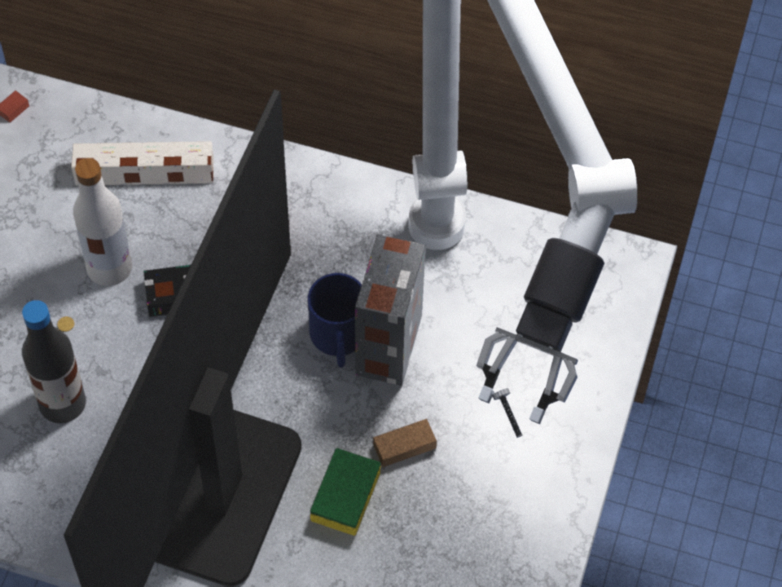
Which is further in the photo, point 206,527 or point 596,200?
point 206,527

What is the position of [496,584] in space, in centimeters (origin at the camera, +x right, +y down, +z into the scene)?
(12.7, 34.8, 232.8)

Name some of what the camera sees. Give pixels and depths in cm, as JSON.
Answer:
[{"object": "block", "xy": [13, 106], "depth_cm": 265.2}, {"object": "box", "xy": [405, 443], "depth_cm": 239.6}]

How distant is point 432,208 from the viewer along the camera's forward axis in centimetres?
250.2

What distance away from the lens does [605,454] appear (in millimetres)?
2416

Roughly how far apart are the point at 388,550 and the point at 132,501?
43.3cm

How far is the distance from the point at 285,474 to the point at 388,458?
129mm

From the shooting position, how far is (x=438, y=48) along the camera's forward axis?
7.470 feet

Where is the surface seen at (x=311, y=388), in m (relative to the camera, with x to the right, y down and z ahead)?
(-0.101, 0.120, 2.458)

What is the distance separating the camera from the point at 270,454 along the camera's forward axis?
2.400m

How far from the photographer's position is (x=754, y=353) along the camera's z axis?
3.355 metres

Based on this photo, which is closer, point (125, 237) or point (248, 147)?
point (248, 147)

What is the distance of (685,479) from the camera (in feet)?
10.608

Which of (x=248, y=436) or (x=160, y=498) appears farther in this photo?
(x=248, y=436)

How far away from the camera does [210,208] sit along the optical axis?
8.502 ft

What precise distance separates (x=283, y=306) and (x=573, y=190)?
0.585 meters

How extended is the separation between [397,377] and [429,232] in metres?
0.211

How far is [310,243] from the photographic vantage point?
256.6cm
